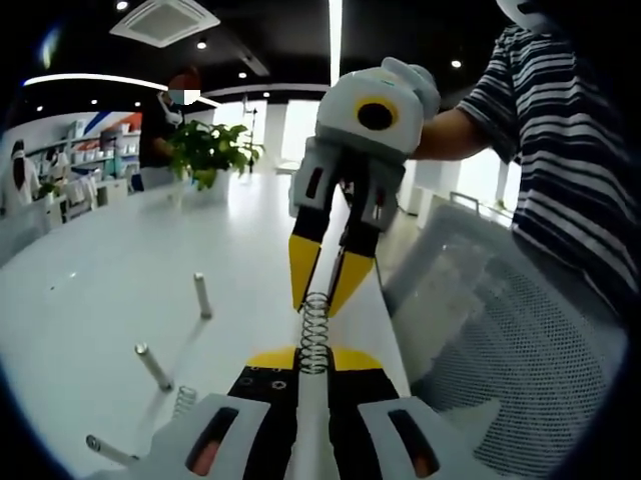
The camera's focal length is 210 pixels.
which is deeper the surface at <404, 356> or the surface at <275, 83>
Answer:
The surface at <275, 83>
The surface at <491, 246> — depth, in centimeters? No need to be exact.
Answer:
~19 cm
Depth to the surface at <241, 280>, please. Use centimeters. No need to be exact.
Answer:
~31 cm
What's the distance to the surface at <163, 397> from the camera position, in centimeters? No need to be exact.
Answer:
~11 cm
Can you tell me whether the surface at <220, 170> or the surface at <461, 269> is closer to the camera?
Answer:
The surface at <461, 269>
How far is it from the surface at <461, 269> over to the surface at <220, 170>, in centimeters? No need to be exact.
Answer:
~76 cm
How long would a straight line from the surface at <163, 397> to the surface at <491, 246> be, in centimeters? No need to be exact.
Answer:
~38 cm
